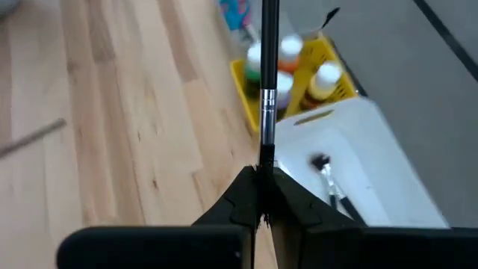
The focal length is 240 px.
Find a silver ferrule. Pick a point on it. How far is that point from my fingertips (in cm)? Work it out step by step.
Where the fingertips would meet: pixel (262, 176), depth ≈ 10.9 cm
Silver ferrule: pixel (267, 93), depth ≈ 9.4 cm
Ahead = object depth - fingertip depth = 9.4 - 10.9 = -1.5 cm
Right of the fingertips ≈ 0.1 cm
Down from the fingertips ≈ -3.5 cm
Distance = sqrt(ahead^2 + right^2 + down^2) = sqrt((-1.5)^2 + 0.1^2 + (-3.5)^2) = 3.8 cm
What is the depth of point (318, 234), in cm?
5.2
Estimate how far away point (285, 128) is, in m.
0.318
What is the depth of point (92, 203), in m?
0.333
